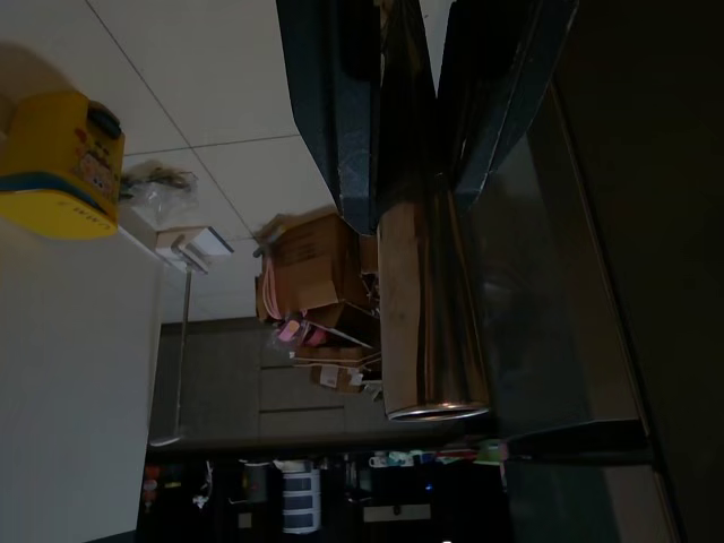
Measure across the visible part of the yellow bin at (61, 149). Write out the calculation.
Actual size ≈ 33.3 cm
Edges: (55, 236), (66, 92)
Apparent size = √((66 - 55)² + (236 - 92)²) = 144 px
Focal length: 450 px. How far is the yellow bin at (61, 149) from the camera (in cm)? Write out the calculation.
Distance from the camera = focal length · actual size / apparent size = 450 · 33.3 / 144 = 104.1 cm
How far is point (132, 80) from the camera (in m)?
1.002
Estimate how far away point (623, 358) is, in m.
0.494
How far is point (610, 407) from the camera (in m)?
0.476
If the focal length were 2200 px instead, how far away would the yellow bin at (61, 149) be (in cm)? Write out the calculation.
Distance from the camera = focal length · actual size / apparent size = 2200 · 33.3 / 144 = 508.8 cm
